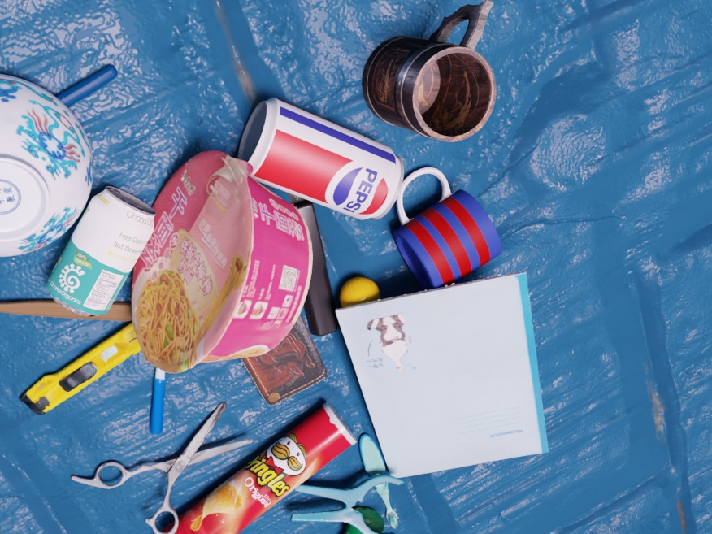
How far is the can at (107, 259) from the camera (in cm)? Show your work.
Endpoints: (132, 194), (68, 310)
Actual size ≈ 11.0 cm
Size in pixels = √((132 − 68)² + (310 − 194)²) = 132 px
Focal length ≈ 750 px
Depth = focal length × actual size / size in pixels = 750 × 11.0 / 132 = 62.5 cm
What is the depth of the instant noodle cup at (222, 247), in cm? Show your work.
Endpoints: (217, 150), (217, 361)
Actual size ≈ 17.3 cm
Size in pixels = 361 − 150 = 211 px
Depth = focal length × actual size / size in pixels = 750 × 17.3 / 211 = 61.5 cm
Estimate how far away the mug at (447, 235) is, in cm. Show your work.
Endpoints: (408, 174), (468, 274)
Actual size ≈ 11.2 cm
Size in pixels = √((468 − 408)² + (274 − 174)²) = 117 px
Depth = focal length × actual size / size in pixels = 750 × 11.2 / 117 = 71.8 cm
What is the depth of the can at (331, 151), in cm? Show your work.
Endpoints: (243, 130), (397, 197)
Actual size ≈ 14.6 cm
Size in pixels = √((397 − 243)² + (197 − 130)²) = 168 px
Depth = focal length × actual size / size in pixels = 750 × 14.6 / 168 = 65.2 cm
